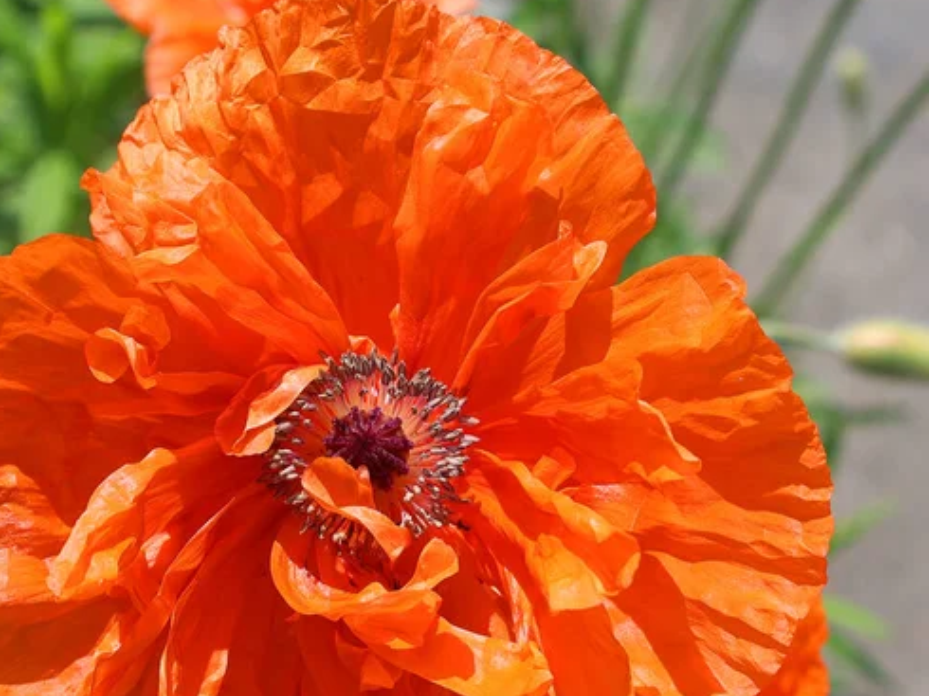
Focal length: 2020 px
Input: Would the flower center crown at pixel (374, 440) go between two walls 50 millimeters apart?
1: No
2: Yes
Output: 2
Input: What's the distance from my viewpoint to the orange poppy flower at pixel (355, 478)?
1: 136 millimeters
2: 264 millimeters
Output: 2
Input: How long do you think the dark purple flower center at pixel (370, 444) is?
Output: 12 millimeters.
